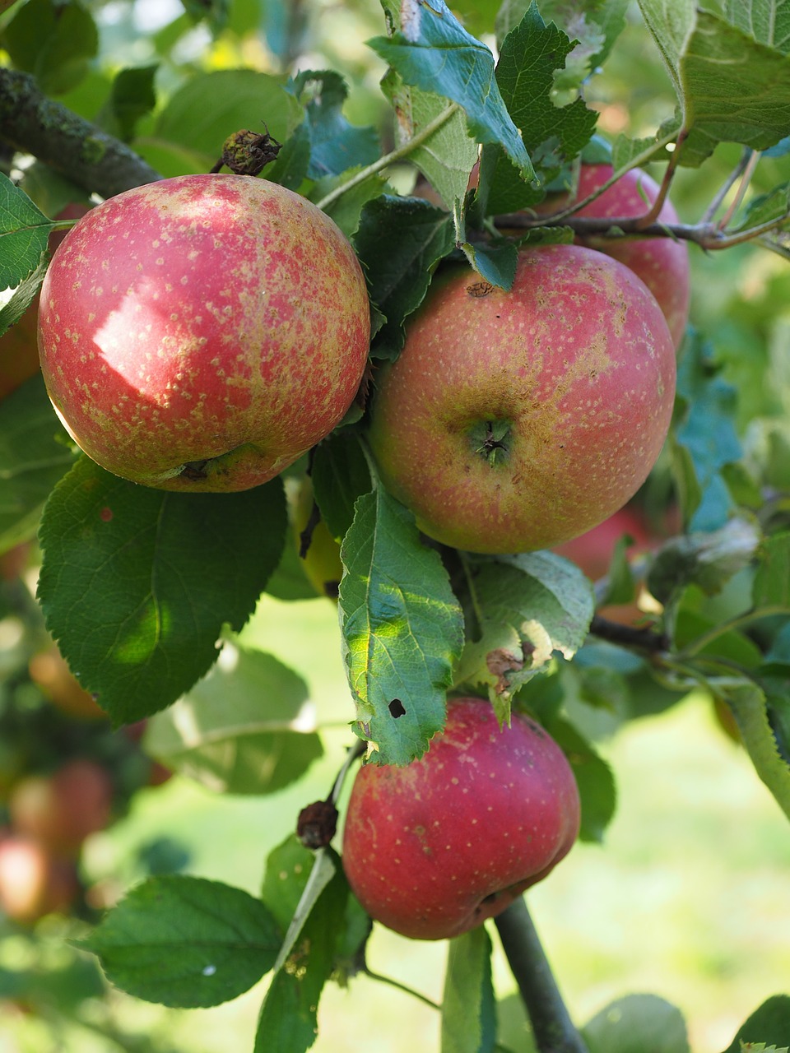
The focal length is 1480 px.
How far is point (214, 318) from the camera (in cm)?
32.1
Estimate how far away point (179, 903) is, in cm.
43.8
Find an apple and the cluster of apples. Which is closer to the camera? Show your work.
Apple: at (202, 330), depth ~ 32.1 cm
Cluster of apples: at (448, 439), depth ~ 37.0 cm
Depths: 32.1 < 37.0
Closer: apple
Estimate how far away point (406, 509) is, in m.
0.38
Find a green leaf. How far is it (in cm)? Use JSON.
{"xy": [397, 628], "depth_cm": 35.4}
